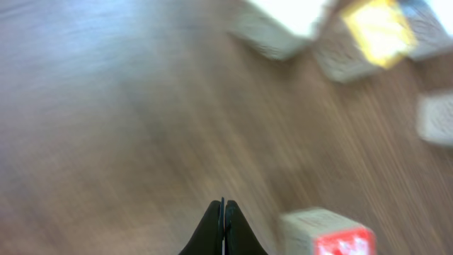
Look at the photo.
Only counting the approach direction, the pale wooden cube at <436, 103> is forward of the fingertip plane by 72 mm.
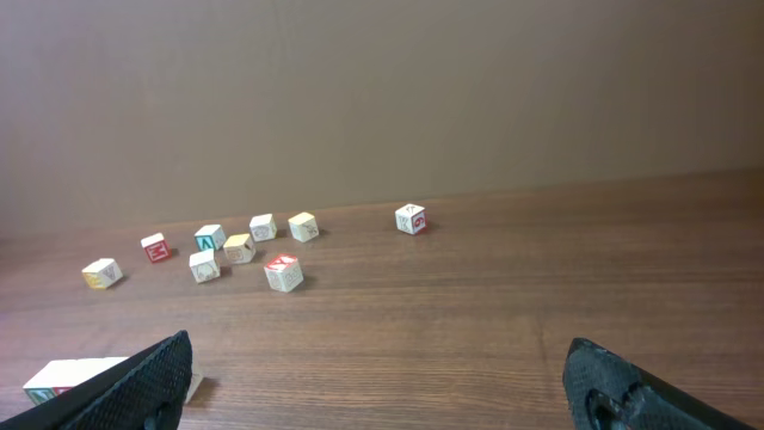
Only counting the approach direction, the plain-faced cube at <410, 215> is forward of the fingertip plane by 401 mm.
